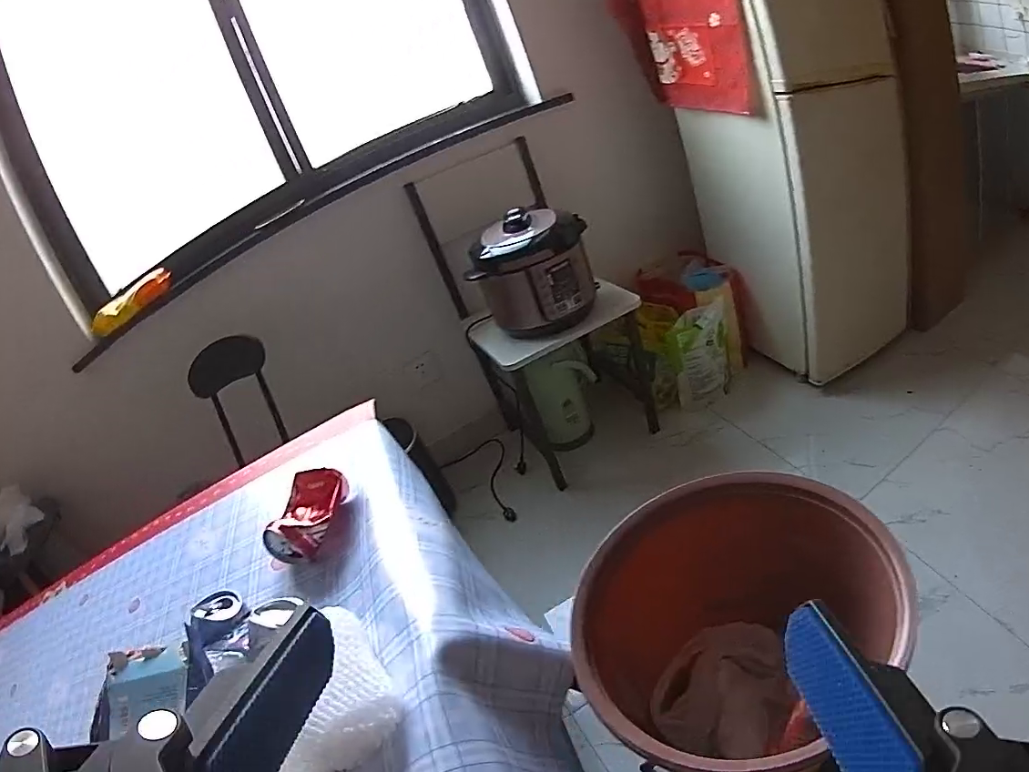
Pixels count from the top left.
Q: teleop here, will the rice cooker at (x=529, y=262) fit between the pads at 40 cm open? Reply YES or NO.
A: YES
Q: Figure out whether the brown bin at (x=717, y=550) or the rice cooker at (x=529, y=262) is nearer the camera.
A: the brown bin
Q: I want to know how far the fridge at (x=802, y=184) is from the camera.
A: 113.0 cm
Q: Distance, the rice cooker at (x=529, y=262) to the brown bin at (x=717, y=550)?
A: 88.6 cm
